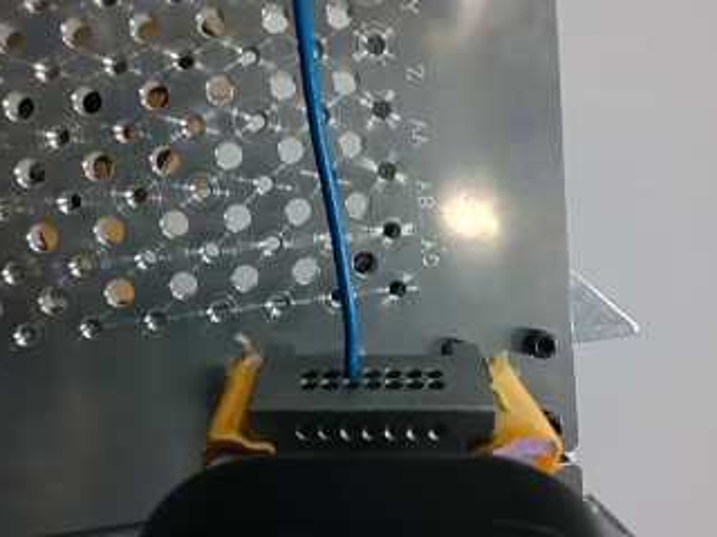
The real-world distance between the point at (x=715, y=368) and the point at (x=61, y=444) is approximately 10.0 inches.
Of the point at (x=610, y=41) and the point at (x=261, y=162), the lower depth value goes to the point at (x=261, y=162).
The picture puts the point at (x=523, y=92) at a depth of 9.0 inches.
